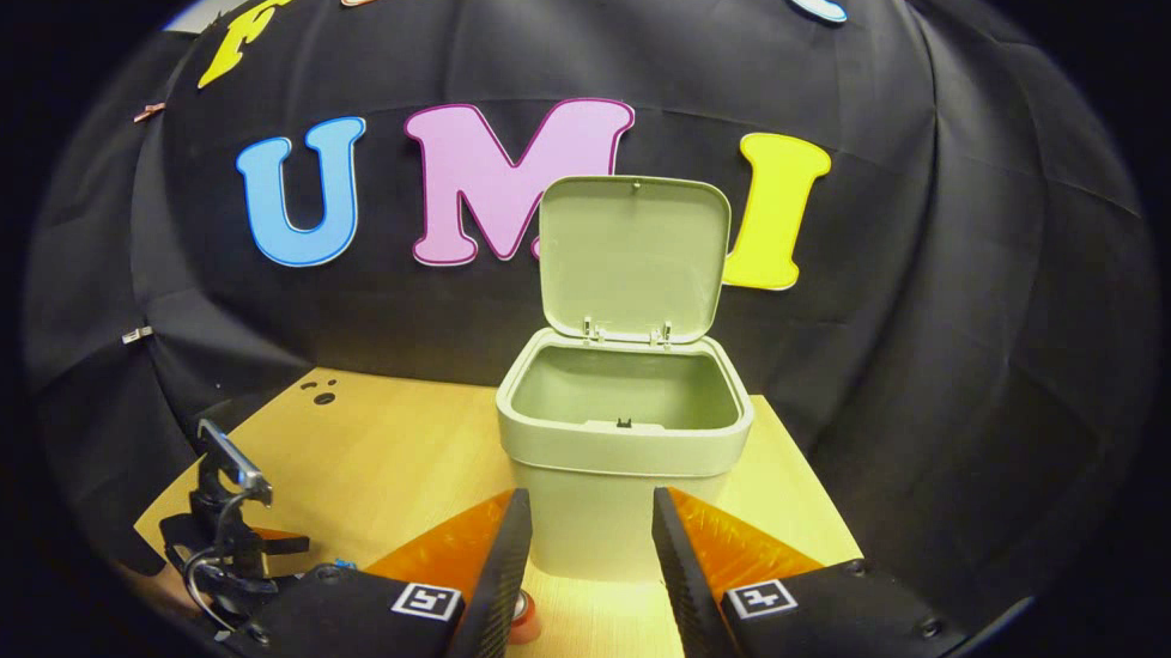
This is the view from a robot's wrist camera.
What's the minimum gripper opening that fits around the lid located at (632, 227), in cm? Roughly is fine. 19 cm
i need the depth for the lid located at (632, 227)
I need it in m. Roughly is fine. 0.37 m
